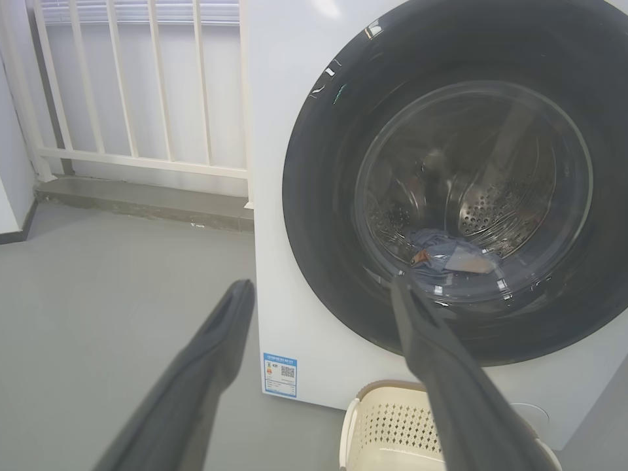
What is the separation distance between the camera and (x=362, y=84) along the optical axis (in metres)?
0.340

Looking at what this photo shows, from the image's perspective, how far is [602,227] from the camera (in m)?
0.344

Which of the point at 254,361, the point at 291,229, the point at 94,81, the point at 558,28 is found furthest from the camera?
the point at 94,81

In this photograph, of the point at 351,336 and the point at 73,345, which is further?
the point at 73,345

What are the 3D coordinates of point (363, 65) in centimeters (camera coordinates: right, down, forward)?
(5.2, -18.0, 32.8)

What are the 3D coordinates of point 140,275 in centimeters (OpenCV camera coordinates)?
(-52.9, 12.4, 98.7)

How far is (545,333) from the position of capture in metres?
0.393

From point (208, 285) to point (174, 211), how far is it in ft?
1.300

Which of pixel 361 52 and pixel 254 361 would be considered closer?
pixel 361 52

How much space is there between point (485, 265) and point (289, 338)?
335 millimetres

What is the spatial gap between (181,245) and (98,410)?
24.24 inches

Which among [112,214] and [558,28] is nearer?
[558,28]

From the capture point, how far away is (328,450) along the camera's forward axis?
54.1 cm

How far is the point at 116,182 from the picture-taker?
53.34 inches

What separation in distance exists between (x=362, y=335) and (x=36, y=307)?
88.8 centimetres

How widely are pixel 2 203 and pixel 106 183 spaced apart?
0.345 m

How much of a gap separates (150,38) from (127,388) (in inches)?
39.30

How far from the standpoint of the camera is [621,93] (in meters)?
0.283

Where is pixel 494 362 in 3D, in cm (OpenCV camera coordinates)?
(25.0, 17.7, 42.4)

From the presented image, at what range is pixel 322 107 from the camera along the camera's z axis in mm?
351

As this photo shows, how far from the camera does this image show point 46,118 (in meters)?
1.204

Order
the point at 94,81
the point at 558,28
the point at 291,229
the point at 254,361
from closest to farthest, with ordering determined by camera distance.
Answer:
the point at 558,28
the point at 291,229
the point at 254,361
the point at 94,81

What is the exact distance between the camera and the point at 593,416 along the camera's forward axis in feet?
1.903
